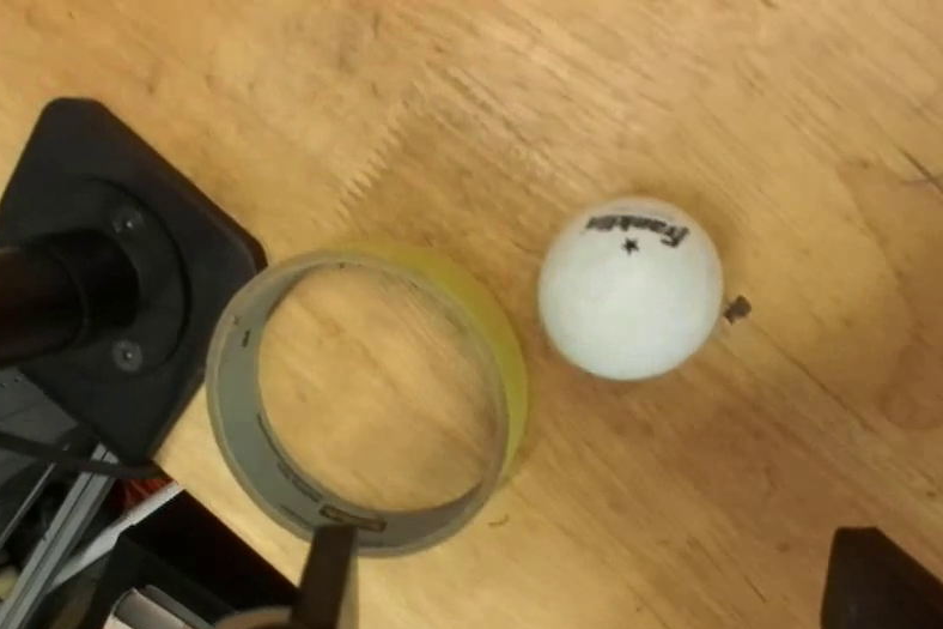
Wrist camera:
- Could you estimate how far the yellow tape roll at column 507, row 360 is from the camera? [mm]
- 219 millimetres.
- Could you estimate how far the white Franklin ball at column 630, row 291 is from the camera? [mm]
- 180 millimetres.
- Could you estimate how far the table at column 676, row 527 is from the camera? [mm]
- 234 millimetres.
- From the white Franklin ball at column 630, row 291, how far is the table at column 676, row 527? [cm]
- About 8.0 centimetres apart.
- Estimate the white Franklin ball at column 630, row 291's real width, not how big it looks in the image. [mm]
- About 39 millimetres.
